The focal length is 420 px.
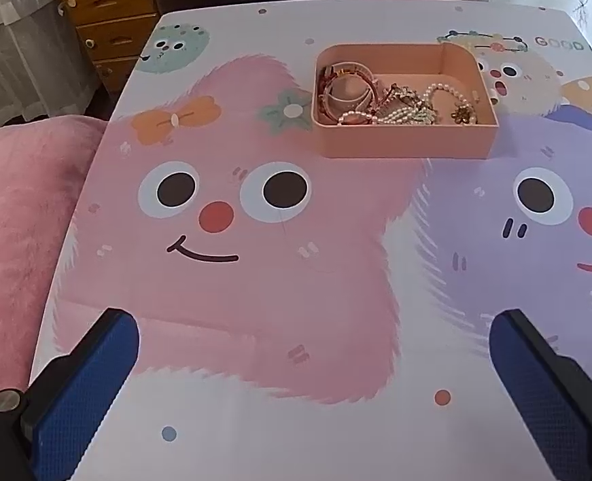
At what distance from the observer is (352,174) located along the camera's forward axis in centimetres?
39.5

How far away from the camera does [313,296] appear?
343 millimetres

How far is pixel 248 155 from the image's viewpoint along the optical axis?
0.420 meters

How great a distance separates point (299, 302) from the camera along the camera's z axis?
0.342m

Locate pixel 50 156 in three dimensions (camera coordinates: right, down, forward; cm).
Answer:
(-43.5, -13.3, 63.6)

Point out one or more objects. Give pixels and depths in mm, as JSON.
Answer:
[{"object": "small table", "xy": [259, 471], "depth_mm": 282}, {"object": "shallow salmon-pink rectangular plastic tray", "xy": [405, 143], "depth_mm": 375}]

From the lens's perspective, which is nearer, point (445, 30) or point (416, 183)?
point (416, 183)

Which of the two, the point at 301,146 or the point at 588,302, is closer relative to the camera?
the point at 588,302

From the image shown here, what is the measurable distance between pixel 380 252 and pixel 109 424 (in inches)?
10.95

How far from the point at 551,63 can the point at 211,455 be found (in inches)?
23.03

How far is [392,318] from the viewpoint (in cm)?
32.6

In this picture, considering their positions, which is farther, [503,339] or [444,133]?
[444,133]

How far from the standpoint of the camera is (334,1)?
1.784ft

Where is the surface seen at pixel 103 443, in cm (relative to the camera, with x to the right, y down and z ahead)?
(-16.2, 17.7, 29.9)

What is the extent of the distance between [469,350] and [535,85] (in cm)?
33.7

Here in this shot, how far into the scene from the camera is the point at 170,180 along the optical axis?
0.417 meters

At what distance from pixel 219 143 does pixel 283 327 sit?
210mm

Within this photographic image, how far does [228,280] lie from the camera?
0.358 m
